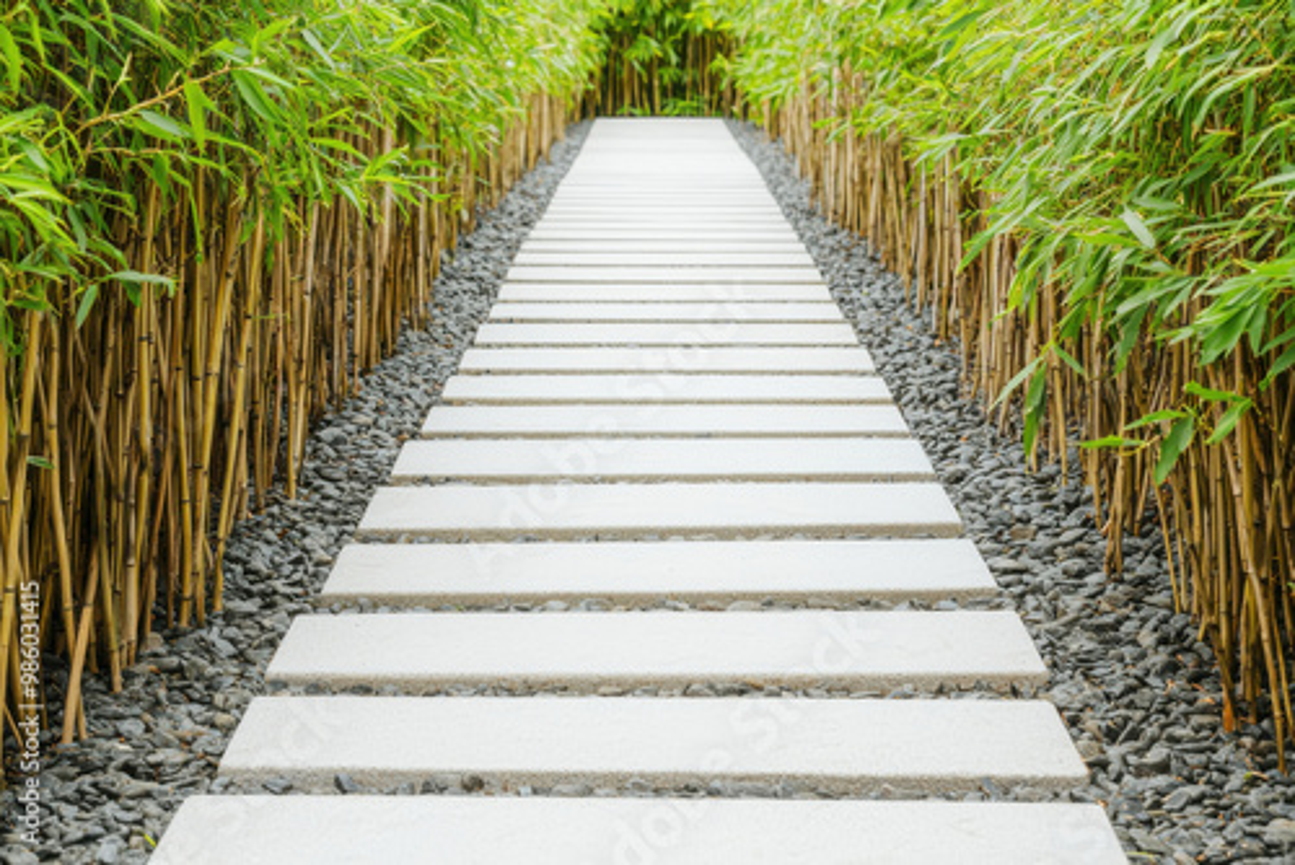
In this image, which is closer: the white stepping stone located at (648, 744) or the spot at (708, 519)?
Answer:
the white stepping stone located at (648, 744)
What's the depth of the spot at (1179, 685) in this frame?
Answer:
2.67 m
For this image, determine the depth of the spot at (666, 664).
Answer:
2.69 m
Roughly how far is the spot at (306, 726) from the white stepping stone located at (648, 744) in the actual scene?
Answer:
0.49 m
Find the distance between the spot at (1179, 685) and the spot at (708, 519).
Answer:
0.90 m
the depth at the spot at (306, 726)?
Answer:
2.55 m
